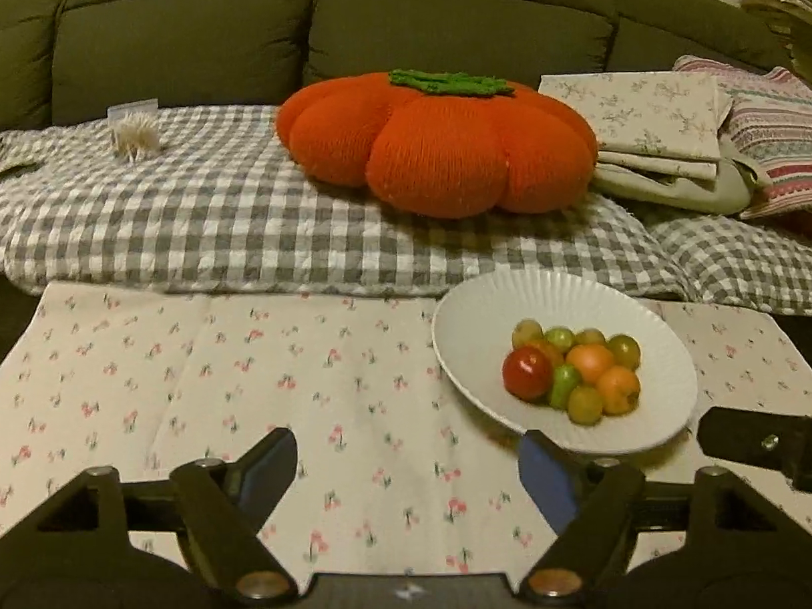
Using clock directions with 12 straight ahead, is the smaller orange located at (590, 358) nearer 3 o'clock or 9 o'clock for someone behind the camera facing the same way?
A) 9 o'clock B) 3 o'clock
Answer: B
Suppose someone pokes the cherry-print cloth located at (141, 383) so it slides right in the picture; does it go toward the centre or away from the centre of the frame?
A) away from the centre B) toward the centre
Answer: B
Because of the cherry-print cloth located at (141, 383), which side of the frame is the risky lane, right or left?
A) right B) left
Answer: B
